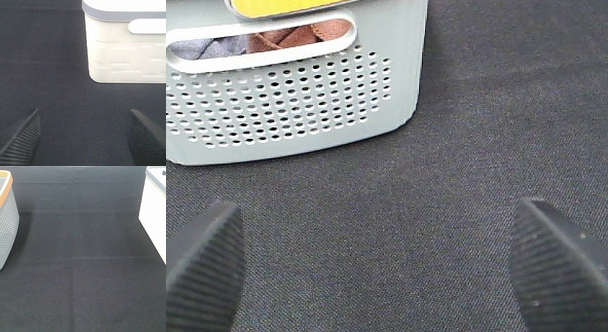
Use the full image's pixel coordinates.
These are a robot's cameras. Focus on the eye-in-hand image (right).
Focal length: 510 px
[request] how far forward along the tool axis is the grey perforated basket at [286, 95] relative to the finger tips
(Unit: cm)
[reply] 24.5 cm.
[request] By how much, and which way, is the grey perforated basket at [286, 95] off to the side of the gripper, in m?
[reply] Left by 0.061 m.
